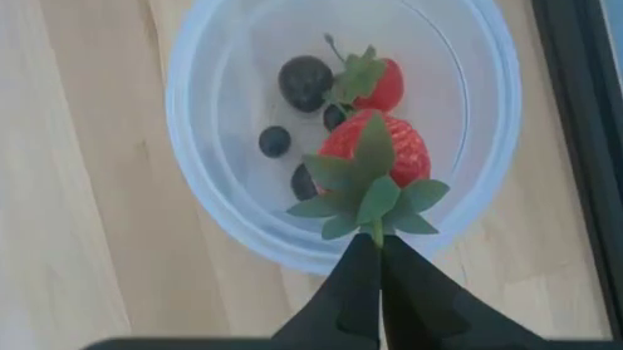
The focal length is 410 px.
Question: Locate the small strawberry and estimate the distance from the camera (inches).
Answer: (378, 84), 7.0 inches

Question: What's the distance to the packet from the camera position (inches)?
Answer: I'd need a view that shows the packet, and this one doesn't.

Question: What distance separates the red strawberry at pixel (378, 147) from the camera (inches)?
Answer: 4.1 inches

